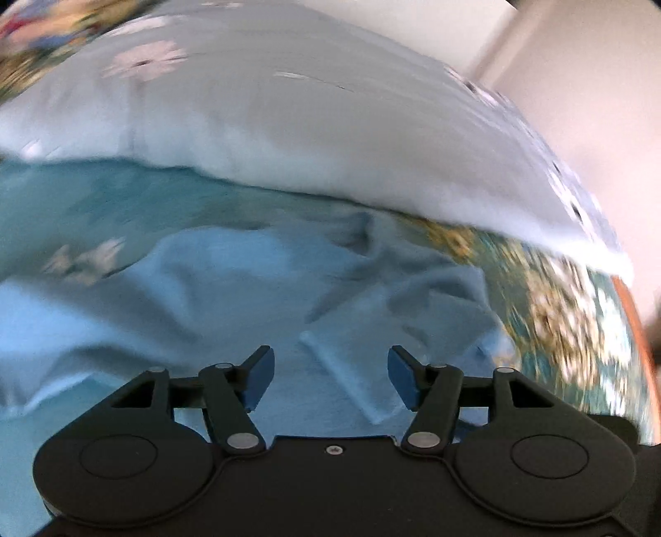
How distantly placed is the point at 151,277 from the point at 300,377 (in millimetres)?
144

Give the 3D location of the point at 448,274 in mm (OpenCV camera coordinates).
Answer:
(123, -3, 324)

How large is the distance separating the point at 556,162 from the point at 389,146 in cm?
81.4

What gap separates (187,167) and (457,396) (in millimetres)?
339

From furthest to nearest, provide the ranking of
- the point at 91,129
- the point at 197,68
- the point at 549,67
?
1. the point at 549,67
2. the point at 197,68
3. the point at 91,129

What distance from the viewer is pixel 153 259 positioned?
22.2 centimetres

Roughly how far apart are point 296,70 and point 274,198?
0.270 meters

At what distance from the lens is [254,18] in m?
0.566

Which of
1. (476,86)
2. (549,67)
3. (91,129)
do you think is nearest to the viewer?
(91,129)

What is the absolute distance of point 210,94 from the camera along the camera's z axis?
0.292m

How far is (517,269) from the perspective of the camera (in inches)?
16.91

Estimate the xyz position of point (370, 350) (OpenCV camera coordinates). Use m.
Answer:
(0.030, 0.064, 0.264)

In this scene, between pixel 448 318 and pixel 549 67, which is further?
pixel 549 67

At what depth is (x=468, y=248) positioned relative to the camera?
405 millimetres

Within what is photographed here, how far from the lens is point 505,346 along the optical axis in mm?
331

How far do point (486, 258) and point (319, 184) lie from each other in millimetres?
258

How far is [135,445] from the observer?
5.0cm

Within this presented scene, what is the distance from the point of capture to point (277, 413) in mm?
213

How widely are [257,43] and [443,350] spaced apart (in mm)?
590

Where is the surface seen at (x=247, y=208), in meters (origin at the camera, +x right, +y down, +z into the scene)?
(-0.092, -0.070, 0.304)

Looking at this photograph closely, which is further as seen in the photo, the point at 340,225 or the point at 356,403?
the point at 340,225

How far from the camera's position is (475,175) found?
43.4 centimetres

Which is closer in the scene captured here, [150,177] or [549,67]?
[150,177]
